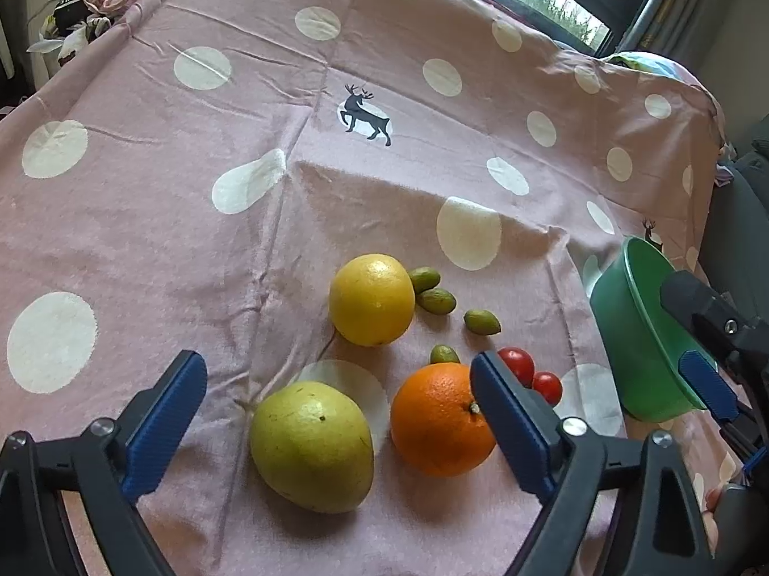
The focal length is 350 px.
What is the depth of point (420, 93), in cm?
43.7
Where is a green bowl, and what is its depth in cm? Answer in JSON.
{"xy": [633, 285], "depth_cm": 21.3}
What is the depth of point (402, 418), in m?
0.158
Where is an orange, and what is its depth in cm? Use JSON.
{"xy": [441, 432], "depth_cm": 14.5}
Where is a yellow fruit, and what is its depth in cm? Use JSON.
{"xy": [371, 293], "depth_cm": 18.7}
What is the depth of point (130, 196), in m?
0.228
